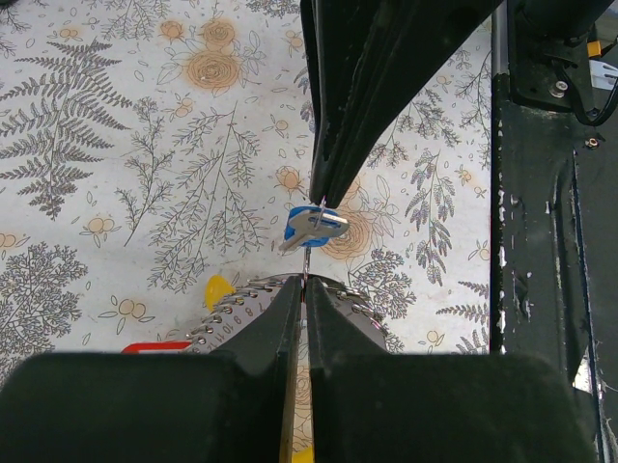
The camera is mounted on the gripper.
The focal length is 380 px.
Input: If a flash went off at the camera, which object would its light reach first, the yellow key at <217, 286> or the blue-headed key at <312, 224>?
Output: the blue-headed key
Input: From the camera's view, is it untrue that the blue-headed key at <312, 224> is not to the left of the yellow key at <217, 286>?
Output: no
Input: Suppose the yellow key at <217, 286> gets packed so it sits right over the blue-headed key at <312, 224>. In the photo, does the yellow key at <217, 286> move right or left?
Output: right
